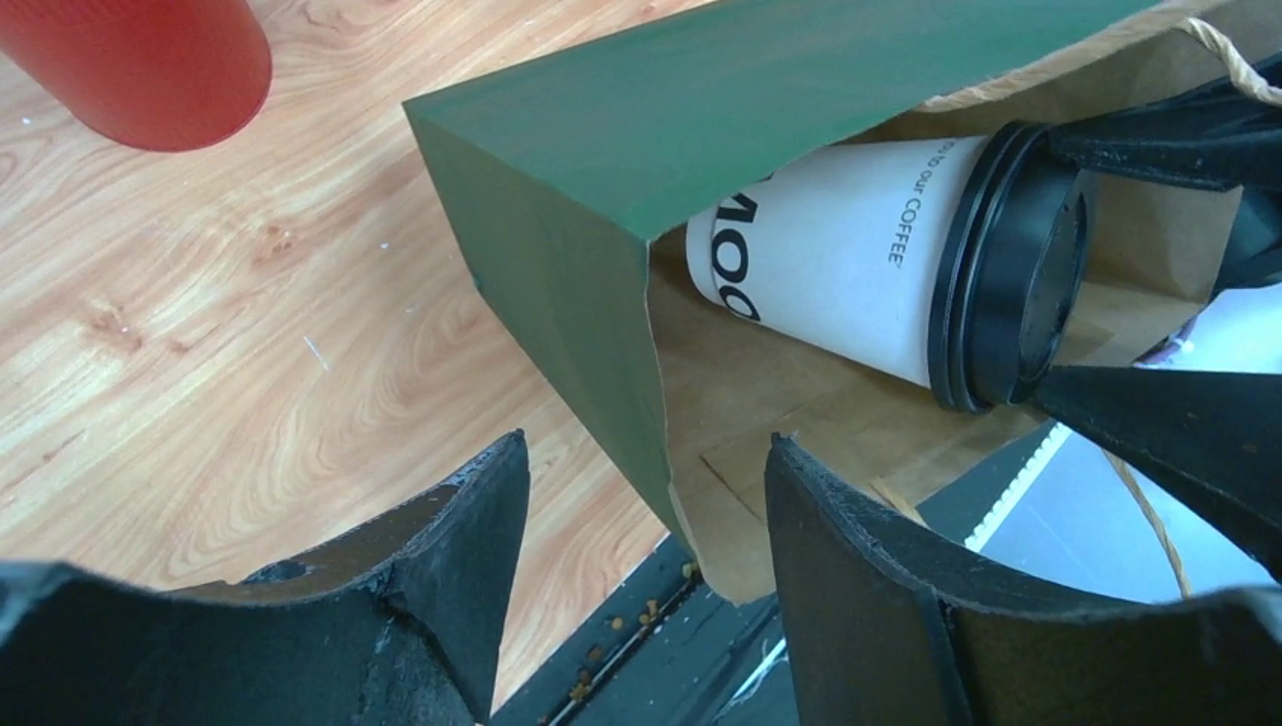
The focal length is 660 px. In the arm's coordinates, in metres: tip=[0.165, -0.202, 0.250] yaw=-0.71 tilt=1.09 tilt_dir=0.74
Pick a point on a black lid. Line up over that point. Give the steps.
Black lid: at (1012, 263)
Where the gripper would land: (549, 470)
Gap right in the picture ≈ 0.091 m
Gap up in the picture ≈ 0.048 m
Picture right, in the arm's axes = (cos(yaw), sin(yaw)) = (cos(-0.71), sin(-0.71)) = (0.758, -0.652)
Picture up, in the arm's axes = (-sin(yaw), cos(yaw)) = (0.652, 0.758)
Move = gap right * picture right + gap up * picture up = 0.091 * (0.758, -0.652) + 0.048 * (0.652, 0.758) = (0.100, -0.023) m
New position = tip + move = (0.165, -0.202) + (0.100, -0.023) = (0.265, -0.225) m
Length of the move = sqrt(0.100^2 + (-0.023)^2) = 0.103 m
Lined up already (within 0.02 m)? 0.103 >= 0.02, so no
